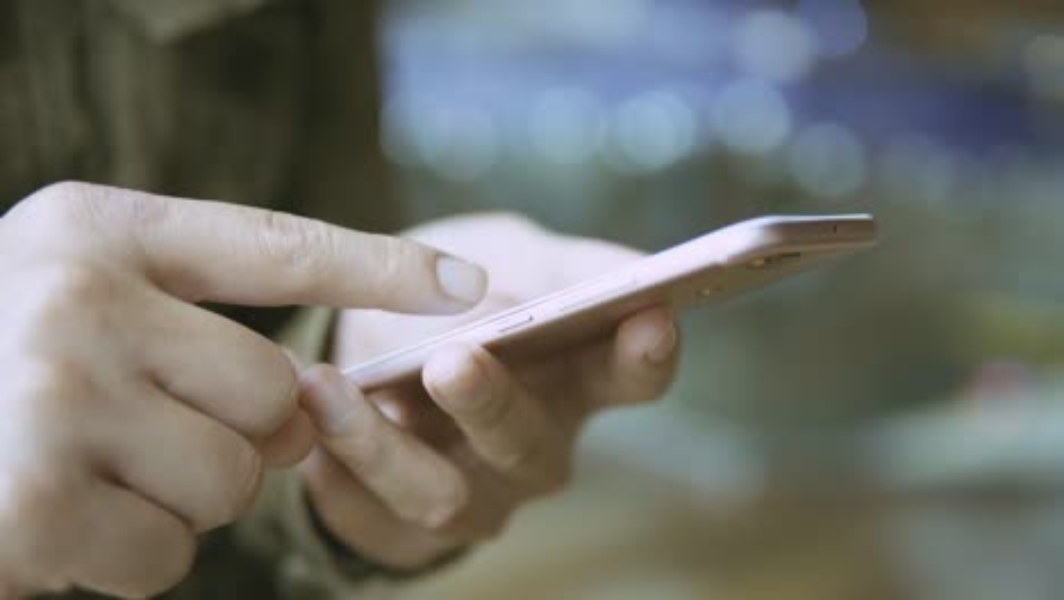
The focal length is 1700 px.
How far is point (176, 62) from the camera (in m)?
0.599
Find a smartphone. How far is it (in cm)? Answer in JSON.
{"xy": [639, 292], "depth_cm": 41.7}
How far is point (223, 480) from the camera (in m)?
0.413
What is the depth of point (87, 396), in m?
0.385
